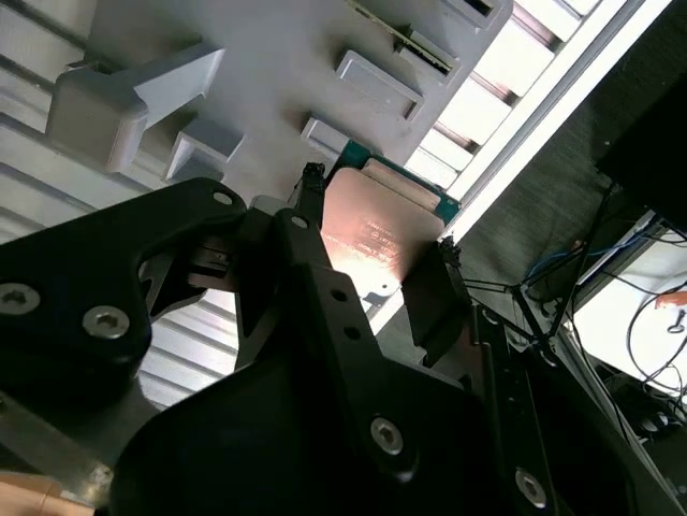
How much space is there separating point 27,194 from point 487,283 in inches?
47.08

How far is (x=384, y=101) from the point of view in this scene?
0.890 ft

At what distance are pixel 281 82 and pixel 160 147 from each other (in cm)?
10.1

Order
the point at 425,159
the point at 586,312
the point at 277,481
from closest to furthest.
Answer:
the point at 277,481, the point at 425,159, the point at 586,312

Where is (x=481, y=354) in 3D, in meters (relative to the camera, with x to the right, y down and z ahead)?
(0.032, 0.022, 0.098)

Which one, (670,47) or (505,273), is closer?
(670,47)

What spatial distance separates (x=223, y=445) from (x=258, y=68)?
0.860ft

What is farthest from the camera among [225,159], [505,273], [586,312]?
[505,273]

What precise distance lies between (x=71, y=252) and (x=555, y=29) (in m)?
0.298

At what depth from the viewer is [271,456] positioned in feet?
0.196

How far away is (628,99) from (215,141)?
1196 millimetres

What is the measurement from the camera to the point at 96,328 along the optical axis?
0.062 metres

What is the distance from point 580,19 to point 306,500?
1.018ft

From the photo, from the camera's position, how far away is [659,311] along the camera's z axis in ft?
4.197

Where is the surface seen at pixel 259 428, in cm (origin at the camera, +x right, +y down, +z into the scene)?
(-1.2, 2.5, 6.2)

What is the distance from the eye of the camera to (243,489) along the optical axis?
0.178ft

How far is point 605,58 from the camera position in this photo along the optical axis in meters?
0.271

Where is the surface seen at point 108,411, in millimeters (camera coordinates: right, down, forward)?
(-34, 23, 61)

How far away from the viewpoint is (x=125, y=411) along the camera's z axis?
0.062m

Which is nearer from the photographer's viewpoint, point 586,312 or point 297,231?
point 297,231

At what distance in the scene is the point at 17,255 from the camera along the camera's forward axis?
0.066 meters

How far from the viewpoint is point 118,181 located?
32.5 cm

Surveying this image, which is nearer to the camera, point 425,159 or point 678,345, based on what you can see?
point 425,159
